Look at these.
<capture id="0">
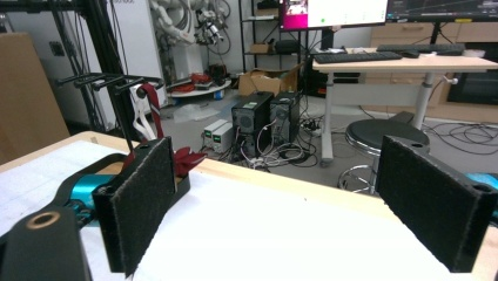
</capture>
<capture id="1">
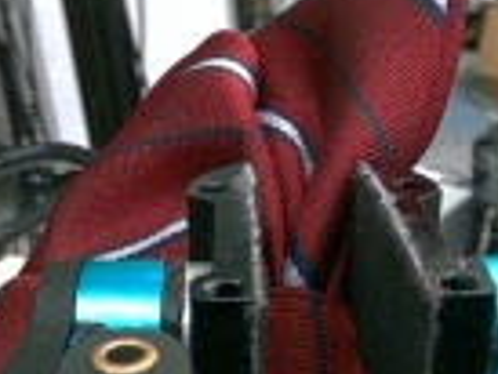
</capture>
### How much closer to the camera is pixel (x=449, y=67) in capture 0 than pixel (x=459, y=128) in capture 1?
52.6 inches

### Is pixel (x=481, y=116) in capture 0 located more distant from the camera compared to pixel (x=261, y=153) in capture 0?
Yes

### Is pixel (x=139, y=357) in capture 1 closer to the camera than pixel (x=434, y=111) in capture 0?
Yes

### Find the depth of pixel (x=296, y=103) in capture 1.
5.7 inches

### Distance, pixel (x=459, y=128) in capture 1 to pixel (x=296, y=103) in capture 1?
95.2 inches

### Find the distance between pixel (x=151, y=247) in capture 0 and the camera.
13.1 inches

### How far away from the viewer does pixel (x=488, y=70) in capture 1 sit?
103.3 inches

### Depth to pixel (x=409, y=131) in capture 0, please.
41.6 inches

